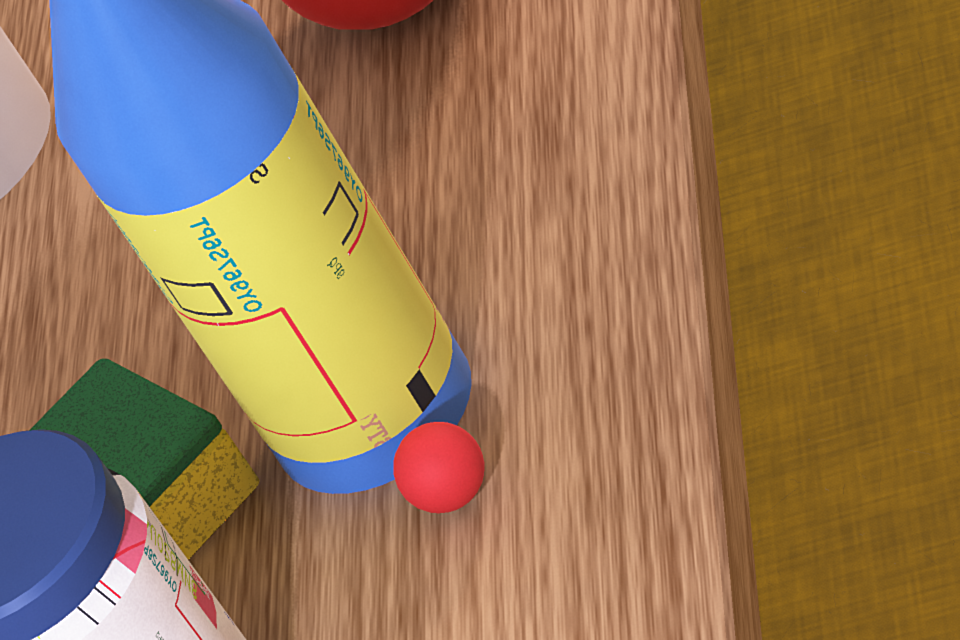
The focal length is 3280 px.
range to the spot at pixel (186, 579) - 0.884 m
the ball at (438, 467) depth estimate - 0.945 m
closest between the spot at pixel (264, 2) and the spot at pixel (137, 564) - the spot at pixel (137, 564)
